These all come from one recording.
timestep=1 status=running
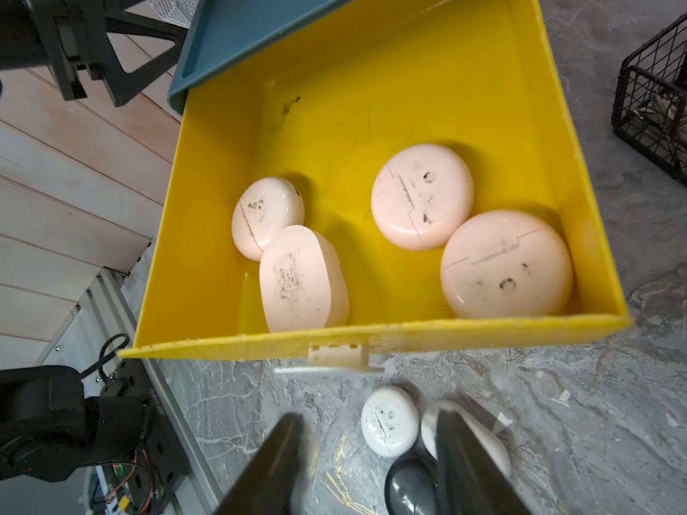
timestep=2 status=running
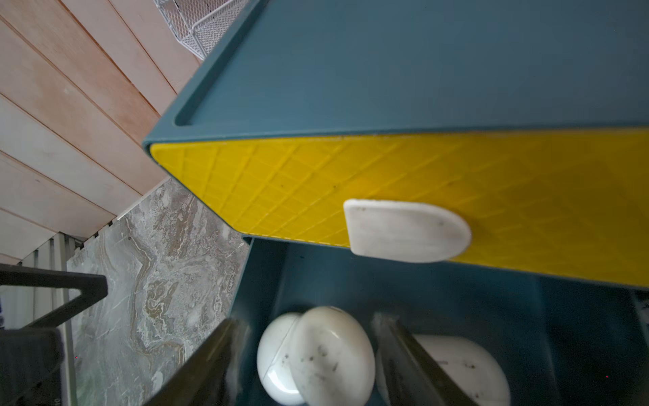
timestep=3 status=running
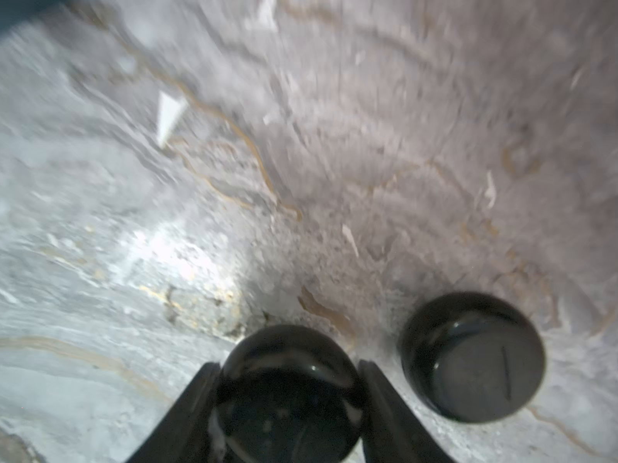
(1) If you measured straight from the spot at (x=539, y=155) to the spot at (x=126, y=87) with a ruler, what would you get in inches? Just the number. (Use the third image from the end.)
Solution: 11
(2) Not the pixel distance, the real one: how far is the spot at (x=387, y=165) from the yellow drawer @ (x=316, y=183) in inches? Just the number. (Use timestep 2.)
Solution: 1
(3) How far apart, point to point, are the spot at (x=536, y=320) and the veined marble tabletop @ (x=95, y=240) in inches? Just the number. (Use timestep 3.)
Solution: 8
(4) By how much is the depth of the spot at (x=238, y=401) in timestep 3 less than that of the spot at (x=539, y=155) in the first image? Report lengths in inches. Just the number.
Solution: 3
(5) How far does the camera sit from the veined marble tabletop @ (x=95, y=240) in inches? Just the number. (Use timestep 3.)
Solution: 4
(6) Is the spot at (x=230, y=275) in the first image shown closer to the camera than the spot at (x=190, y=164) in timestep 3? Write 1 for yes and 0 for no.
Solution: 0
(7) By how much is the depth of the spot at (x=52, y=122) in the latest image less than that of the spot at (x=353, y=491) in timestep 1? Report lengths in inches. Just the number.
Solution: 8
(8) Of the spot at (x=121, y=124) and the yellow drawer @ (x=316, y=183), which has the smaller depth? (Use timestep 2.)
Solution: yellow drawer @ (x=316, y=183)
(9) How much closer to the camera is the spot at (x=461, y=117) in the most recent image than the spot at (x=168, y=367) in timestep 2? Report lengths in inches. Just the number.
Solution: 6
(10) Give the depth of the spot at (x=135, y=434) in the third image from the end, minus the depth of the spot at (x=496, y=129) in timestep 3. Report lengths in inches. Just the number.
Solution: 12
